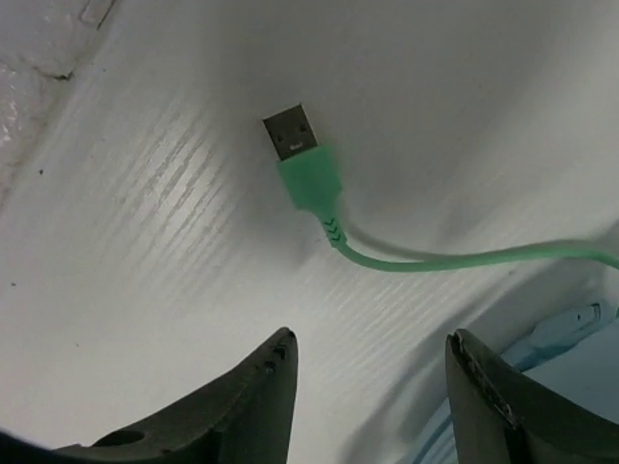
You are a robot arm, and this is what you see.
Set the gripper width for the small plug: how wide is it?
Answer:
Around 0.011m.
